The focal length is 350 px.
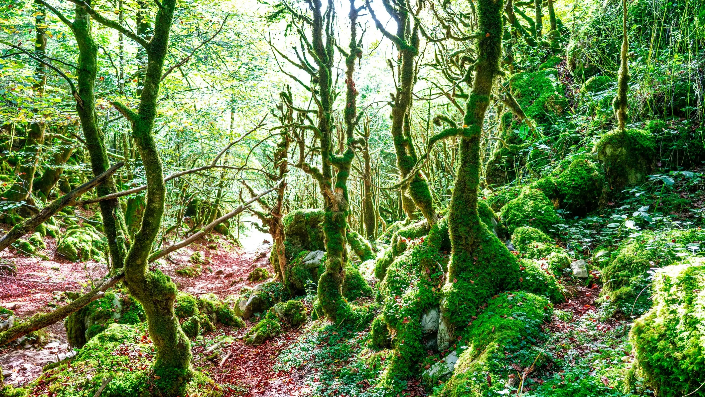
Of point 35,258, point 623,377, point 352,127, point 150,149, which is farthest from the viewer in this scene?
point 35,258

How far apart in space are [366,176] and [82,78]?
7.72m

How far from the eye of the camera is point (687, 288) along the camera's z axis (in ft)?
8.55

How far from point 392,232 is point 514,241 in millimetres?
4571

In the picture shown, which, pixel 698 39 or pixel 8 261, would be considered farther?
pixel 8 261

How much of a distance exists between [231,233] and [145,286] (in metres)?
17.9

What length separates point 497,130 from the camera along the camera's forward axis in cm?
920

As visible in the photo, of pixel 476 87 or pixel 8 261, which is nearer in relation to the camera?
pixel 476 87

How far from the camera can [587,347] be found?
3479mm

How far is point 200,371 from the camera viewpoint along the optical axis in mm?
5844

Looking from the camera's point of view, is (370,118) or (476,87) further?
(370,118)

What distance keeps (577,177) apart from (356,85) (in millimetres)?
9076

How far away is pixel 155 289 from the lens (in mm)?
4707

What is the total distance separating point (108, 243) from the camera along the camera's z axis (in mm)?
5133

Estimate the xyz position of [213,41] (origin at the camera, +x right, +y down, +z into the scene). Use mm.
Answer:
(-3510, -3956, 8727)

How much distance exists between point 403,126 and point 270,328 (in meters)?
5.24

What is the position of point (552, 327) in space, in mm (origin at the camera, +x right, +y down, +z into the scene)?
(2256, 1456, 3898)

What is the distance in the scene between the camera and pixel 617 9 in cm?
740

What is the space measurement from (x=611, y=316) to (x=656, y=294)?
1038 millimetres

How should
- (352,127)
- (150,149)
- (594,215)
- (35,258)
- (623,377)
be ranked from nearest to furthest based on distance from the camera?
(623,377) → (150,149) → (594,215) → (352,127) → (35,258)

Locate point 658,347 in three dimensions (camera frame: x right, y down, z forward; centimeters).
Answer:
(227, 111, 256)

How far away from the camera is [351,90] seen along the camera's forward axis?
7.93 metres

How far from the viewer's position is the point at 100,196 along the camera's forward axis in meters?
5.16
